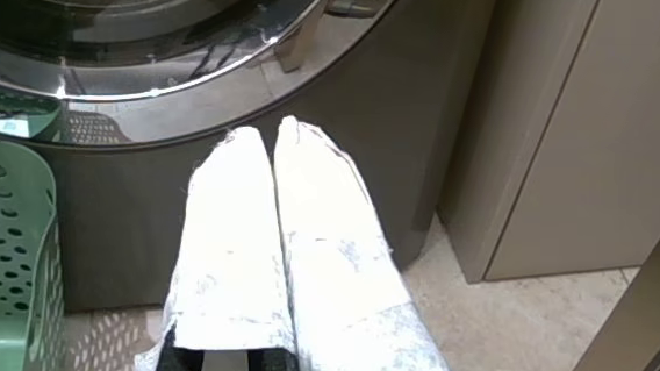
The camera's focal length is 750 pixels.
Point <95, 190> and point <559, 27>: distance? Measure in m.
0.433
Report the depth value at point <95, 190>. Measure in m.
0.697
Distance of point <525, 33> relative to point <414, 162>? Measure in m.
0.159
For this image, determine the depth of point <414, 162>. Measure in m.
0.767
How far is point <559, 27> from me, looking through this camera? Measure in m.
0.658
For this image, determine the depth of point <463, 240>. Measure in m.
0.910
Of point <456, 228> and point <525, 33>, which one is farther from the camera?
point <456, 228>
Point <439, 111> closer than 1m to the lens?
yes
